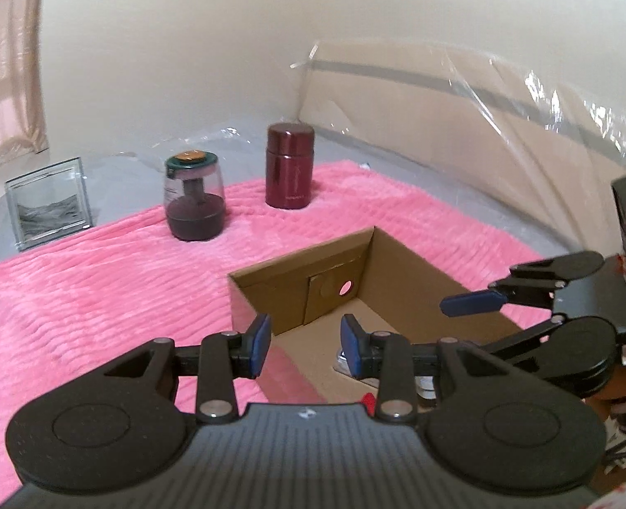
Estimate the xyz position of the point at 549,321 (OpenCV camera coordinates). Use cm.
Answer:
(13.5, 3.9, 13.5)

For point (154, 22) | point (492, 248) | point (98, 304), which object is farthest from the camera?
point (154, 22)

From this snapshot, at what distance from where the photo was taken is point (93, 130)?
0.911m

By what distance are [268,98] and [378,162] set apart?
26.95 inches

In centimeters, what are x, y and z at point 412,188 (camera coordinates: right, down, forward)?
(29.1, -19.2, 85.4)

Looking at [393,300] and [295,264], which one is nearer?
[295,264]

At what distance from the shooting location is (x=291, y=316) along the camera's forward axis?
0.394 meters

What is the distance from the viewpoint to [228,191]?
2.481ft

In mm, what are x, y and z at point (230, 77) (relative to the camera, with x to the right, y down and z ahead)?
(-367, -789, 1185)

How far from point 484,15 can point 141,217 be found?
1.264m

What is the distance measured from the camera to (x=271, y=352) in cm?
25.2

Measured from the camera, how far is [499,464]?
0.039 m

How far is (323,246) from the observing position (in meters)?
0.358

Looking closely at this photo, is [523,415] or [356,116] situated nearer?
[523,415]

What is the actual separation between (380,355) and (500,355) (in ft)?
0.297

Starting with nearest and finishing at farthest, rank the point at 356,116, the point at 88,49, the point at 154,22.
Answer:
1. the point at 88,49
2. the point at 154,22
3. the point at 356,116

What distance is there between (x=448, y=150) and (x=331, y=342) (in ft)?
2.911

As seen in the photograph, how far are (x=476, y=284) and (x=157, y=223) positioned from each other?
2.194ft

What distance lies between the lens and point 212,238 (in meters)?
0.583

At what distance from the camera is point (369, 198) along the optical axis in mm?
765

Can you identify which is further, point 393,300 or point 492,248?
point 492,248

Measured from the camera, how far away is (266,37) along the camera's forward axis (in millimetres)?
1174

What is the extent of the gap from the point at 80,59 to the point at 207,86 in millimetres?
590
